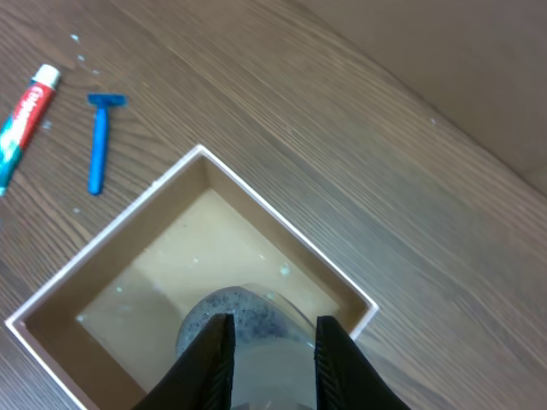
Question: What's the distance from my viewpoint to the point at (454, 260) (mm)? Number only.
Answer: 395

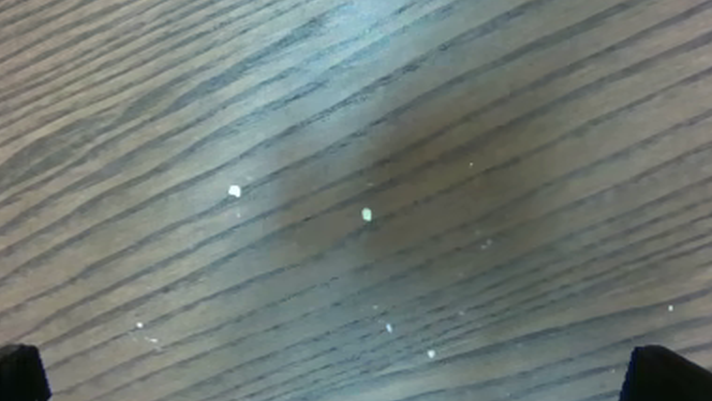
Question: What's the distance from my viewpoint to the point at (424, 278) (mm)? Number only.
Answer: 208

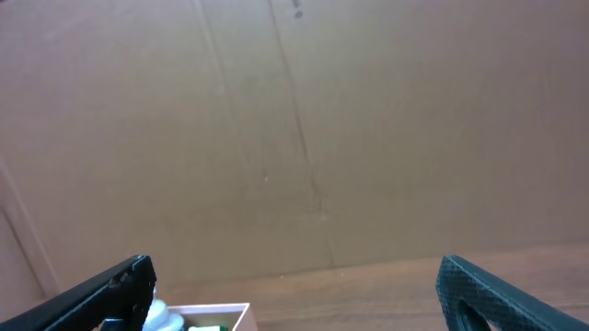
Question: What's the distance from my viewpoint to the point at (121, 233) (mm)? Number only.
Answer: 766

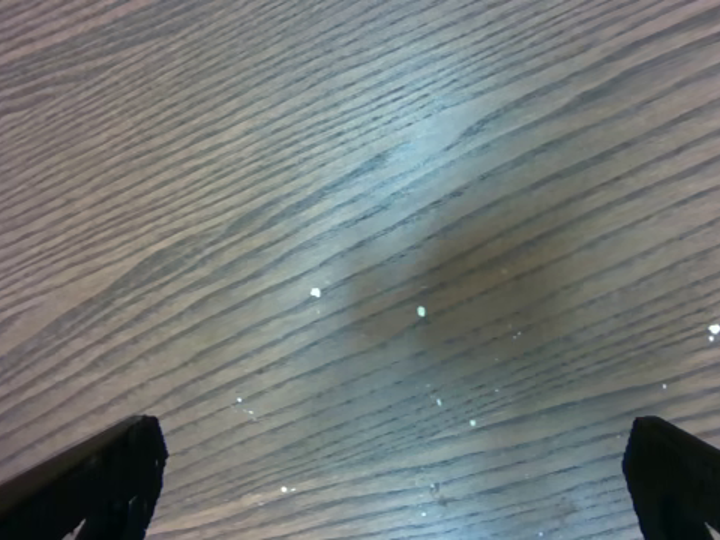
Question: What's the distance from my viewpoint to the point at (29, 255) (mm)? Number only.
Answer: 231

